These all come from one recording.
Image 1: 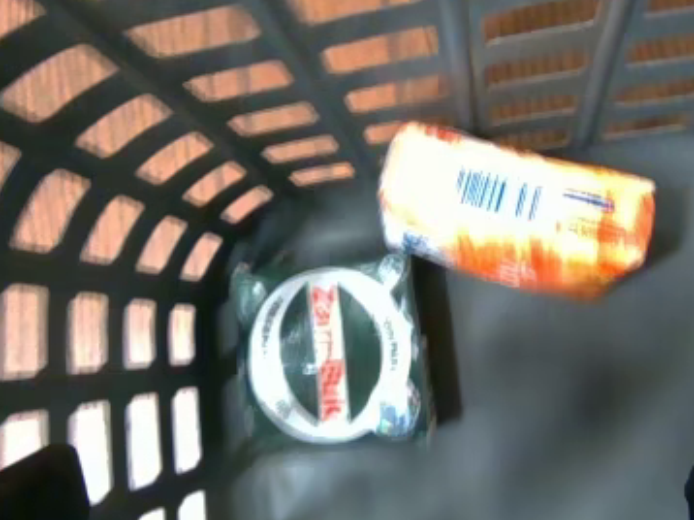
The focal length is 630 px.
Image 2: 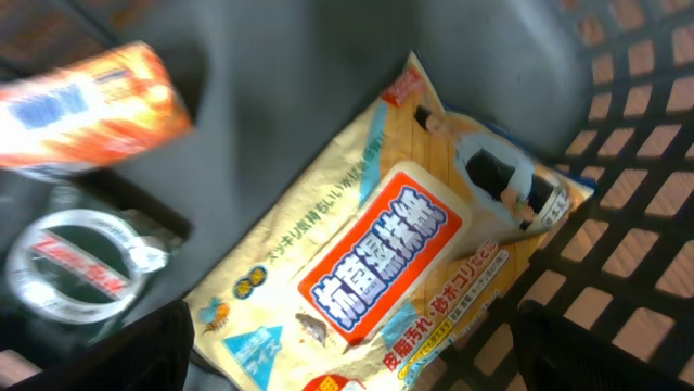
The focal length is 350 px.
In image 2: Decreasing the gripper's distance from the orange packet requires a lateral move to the left.
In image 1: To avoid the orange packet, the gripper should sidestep left.
